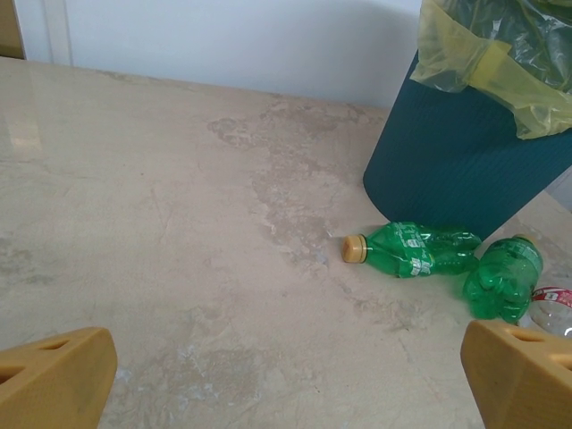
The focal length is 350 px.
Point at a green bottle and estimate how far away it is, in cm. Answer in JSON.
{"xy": [404, 249], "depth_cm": 38.2}
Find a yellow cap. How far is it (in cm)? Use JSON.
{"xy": [354, 249], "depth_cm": 37.8}
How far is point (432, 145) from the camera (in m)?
0.39
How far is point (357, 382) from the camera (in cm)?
29.2
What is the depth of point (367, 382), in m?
0.29
